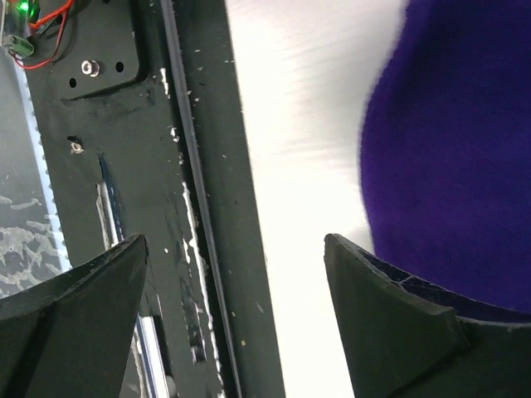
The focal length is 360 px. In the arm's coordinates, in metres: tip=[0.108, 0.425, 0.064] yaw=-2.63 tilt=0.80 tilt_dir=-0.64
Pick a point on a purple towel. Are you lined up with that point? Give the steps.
Purple towel: pixel (478, 133)
Spot straight below the gripper: (274, 214)
Gap right in the picture ≈ 0.093 m
Gap up in the picture ≈ 0.044 m
Picture right, in the arm's axes = (cos(yaw), sin(yaw)) = (cos(-2.63), sin(-2.63)) = (-0.872, -0.490)
Picture up, in the arm's axes = (-sin(yaw), cos(yaw)) = (0.490, -0.872)
Move = gap right × picture right + gap up × picture up = 0.093 × (-0.872, -0.490) + 0.044 × (0.490, -0.872) = (-0.060, -0.084) m
New position = tip + move = (0.108, 0.425) + (-0.060, -0.084) = (0.048, 0.341) m
Length of the move = √((-0.060)² + (-0.084)²) = 0.103 m
Lined up (within 0.02 m)? 0.103 ≥ 0.02, so no
